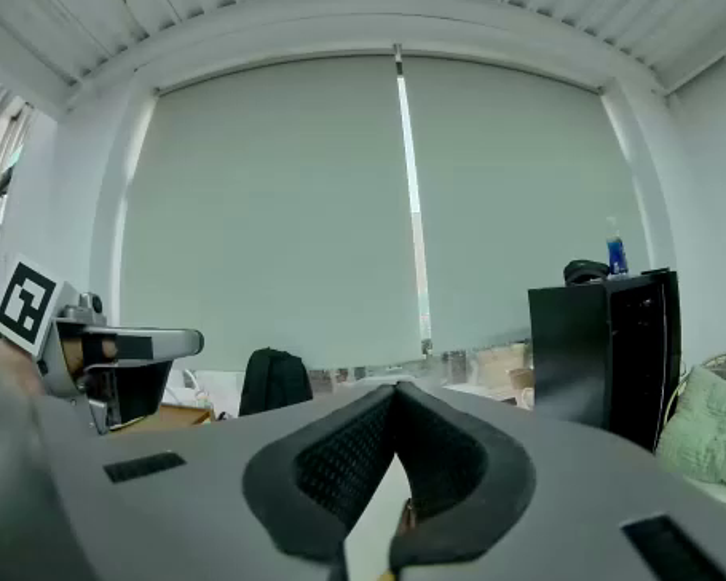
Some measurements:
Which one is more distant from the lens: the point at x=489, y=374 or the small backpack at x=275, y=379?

The point at x=489, y=374

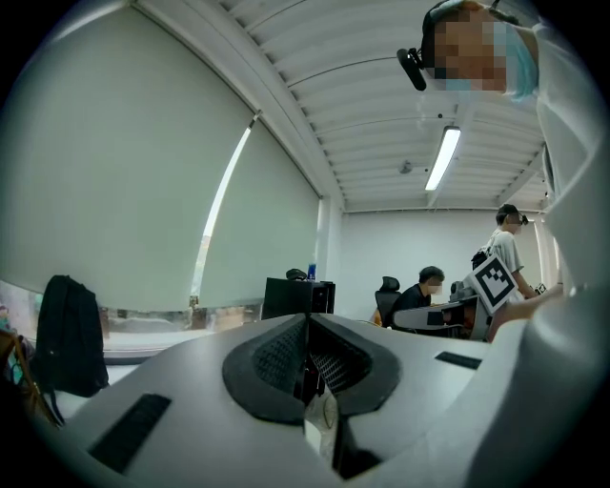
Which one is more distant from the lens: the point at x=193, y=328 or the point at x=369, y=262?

The point at x=369, y=262

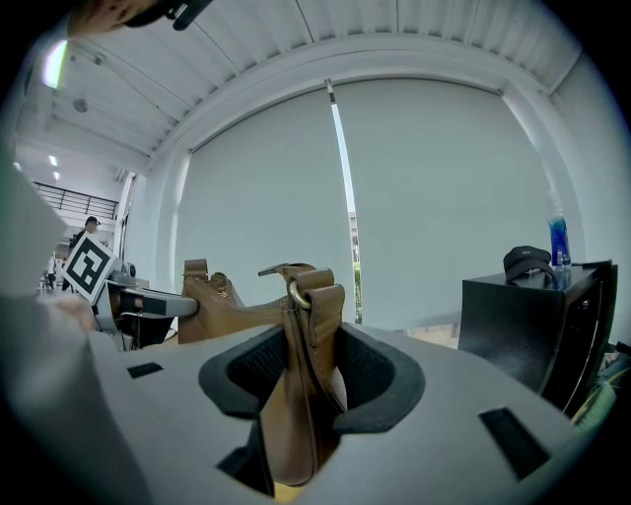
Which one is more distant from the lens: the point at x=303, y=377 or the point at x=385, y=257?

The point at x=385, y=257

